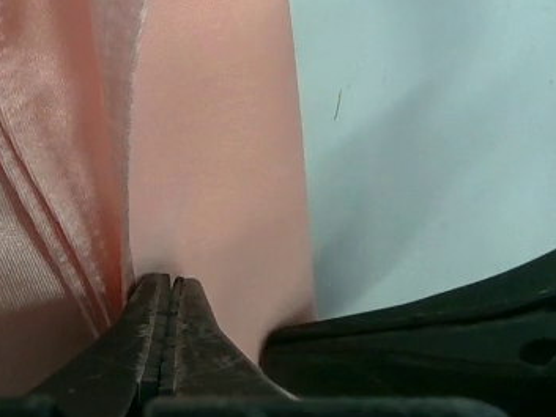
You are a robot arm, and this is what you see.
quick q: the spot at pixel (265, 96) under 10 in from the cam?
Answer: Yes
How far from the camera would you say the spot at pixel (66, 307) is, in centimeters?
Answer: 12.7 cm
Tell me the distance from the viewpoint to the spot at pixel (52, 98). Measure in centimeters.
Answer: 11.4 cm
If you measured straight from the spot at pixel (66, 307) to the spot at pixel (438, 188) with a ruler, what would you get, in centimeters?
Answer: 18.1 cm
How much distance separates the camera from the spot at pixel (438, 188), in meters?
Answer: 0.267 m
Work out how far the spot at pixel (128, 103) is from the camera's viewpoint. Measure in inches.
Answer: 4.8 in
